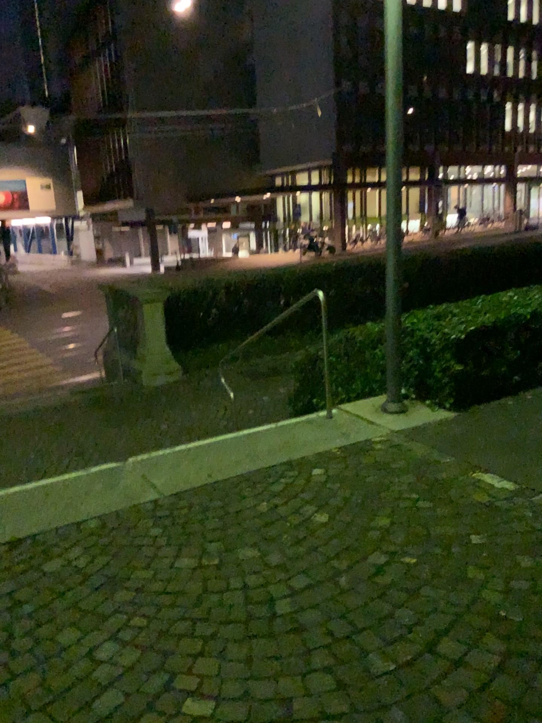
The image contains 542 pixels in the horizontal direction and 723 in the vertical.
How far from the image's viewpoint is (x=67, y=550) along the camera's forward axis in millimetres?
2811

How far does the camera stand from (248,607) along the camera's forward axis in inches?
91.0

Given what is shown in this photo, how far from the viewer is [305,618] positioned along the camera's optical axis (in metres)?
2.23

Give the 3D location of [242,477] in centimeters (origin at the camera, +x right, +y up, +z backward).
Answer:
(-16, -73, -356)

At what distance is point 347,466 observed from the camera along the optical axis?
11.8ft

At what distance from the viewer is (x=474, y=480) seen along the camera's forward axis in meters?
3.28

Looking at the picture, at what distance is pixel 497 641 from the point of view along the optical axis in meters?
2.05

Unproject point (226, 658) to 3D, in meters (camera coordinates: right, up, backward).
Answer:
(-0.15, -1.04, -2.05)

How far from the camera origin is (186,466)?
3.75m

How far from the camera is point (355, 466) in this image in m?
3.60

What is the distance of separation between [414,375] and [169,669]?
3.41 meters

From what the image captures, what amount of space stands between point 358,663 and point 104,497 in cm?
186

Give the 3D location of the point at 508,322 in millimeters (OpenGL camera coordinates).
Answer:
(1931, 256, -4875)

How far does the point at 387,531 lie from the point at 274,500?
2.20ft

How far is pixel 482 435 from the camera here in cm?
396

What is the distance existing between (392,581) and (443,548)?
1.15ft

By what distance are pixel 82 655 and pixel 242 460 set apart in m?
1.80

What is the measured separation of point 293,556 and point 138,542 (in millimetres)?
754
